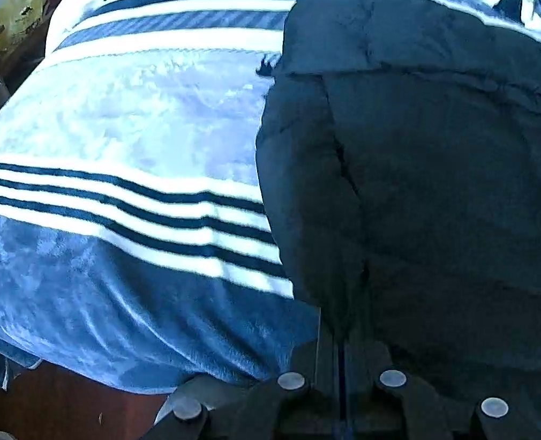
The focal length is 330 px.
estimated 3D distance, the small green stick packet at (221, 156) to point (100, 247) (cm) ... not in frame
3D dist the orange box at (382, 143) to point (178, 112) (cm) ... not in this picture
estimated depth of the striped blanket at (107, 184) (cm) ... 30.6
